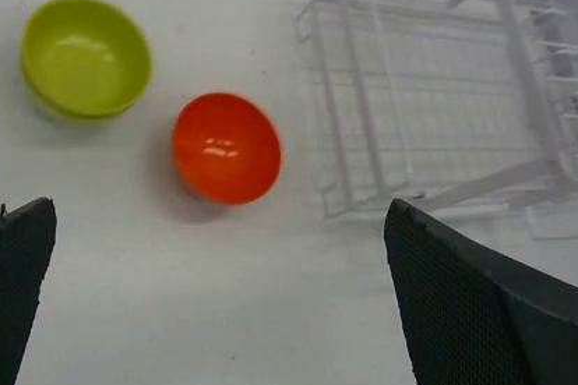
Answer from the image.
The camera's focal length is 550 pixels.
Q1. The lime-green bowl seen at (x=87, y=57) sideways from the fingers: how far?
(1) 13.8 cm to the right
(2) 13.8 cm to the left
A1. 2

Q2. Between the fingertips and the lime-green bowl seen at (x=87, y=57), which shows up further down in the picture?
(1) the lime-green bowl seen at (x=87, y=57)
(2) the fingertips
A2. 2

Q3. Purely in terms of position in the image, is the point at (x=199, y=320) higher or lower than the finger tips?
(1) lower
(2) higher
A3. 1

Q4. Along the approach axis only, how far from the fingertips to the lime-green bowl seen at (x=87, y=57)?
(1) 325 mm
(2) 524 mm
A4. 1

